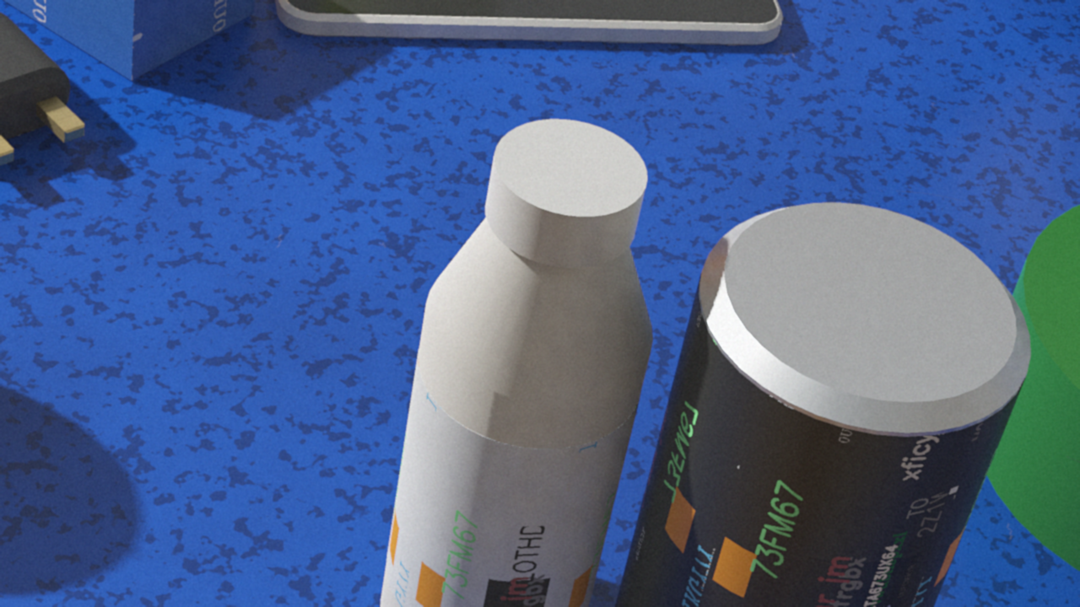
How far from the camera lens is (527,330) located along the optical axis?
0.442m

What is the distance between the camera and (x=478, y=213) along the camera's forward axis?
2.084ft

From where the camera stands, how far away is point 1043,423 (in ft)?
1.830

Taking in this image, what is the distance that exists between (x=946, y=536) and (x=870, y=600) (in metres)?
0.020

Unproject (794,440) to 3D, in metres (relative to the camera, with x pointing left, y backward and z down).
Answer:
(-0.048, -0.424, 0.026)

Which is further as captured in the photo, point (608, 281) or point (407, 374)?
point (407, 374)

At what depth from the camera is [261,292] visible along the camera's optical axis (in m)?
0.597

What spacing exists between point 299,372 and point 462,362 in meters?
0.136

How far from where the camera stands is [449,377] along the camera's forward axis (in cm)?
45.4

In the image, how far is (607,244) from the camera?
1.425ft

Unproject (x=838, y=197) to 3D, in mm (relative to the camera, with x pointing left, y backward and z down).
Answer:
(-88, -665, -31)

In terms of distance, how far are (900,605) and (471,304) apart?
106mm

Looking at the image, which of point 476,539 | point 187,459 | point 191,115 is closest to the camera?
point 476,539

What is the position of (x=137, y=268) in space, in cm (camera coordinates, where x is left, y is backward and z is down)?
(10.6, -59.7, -0.9)

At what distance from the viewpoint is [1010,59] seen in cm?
73.4

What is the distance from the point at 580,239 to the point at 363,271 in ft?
0.615

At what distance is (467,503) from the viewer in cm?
46.9

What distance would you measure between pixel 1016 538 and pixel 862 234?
0.148 metres

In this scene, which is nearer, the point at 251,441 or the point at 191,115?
the point at 251,441

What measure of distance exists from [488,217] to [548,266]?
0.015m

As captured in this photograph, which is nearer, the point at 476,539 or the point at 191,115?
the point at 476,539

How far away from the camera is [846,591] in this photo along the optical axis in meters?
0.447

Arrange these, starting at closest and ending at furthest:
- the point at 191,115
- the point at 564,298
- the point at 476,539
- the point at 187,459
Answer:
the point at 564,298, the point at 476,539, the point at 187,459, the point at 191,115
